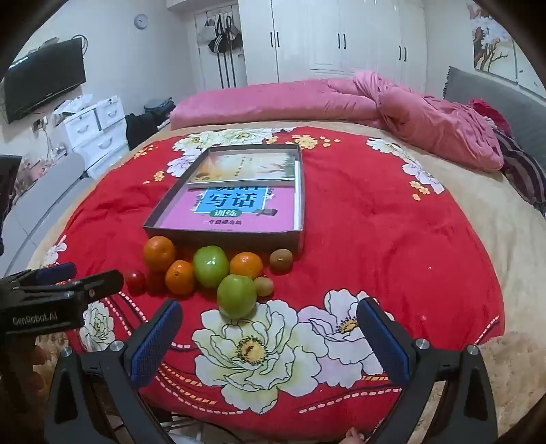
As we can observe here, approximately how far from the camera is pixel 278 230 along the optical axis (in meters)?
0.283

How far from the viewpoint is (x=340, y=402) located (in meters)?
0.137

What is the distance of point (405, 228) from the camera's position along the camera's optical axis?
0.267 meters

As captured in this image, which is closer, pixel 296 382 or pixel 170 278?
pixel 296 382

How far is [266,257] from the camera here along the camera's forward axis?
256mm

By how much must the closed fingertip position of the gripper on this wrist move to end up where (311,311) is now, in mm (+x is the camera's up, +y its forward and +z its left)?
(-36, 68, -39)

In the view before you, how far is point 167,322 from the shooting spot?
0.278ft

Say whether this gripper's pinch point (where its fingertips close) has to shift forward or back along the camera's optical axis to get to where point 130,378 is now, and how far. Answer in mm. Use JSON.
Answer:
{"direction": "back", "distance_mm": 81}

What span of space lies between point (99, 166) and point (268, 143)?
1.344 meters

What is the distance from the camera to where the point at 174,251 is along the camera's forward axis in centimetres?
23.2

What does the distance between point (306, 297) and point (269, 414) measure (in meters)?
0.127

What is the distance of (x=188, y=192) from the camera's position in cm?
37.2

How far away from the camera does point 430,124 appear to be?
442 mm

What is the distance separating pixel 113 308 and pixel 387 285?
0.344 metres

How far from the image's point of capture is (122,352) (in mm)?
56

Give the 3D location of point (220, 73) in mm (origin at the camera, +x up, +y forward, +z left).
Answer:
(2634, 2500, 811)

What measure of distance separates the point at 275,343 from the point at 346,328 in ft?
0.227

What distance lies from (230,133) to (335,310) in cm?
58.6

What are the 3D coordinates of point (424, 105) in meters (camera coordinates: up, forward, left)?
(0.426, 0.429, -0.488)

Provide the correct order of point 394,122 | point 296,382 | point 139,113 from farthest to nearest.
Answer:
point 139,113 → point 394,122 → point 296,382

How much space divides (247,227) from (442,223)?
32.1 cm

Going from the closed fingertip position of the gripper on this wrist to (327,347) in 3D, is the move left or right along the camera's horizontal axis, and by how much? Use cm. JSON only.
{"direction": "right", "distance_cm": 5.1}

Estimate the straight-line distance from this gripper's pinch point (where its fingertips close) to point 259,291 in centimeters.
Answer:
9.1

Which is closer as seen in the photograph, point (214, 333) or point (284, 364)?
point (284, 364)

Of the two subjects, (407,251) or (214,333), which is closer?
(214,333)

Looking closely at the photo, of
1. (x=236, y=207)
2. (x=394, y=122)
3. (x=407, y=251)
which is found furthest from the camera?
(x=394, y=122)

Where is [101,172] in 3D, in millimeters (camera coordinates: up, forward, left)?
(461, 1049, 1183)
